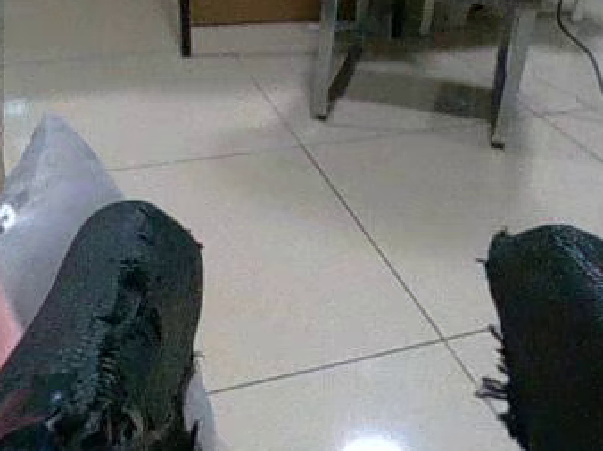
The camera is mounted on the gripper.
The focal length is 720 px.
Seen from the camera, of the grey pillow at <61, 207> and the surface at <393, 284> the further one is the surface at <393, 284>.
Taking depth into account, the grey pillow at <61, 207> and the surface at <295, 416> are 0.433 m apart.
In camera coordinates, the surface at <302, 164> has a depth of 1.307 m.
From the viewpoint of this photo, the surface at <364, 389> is 0.891 m away.
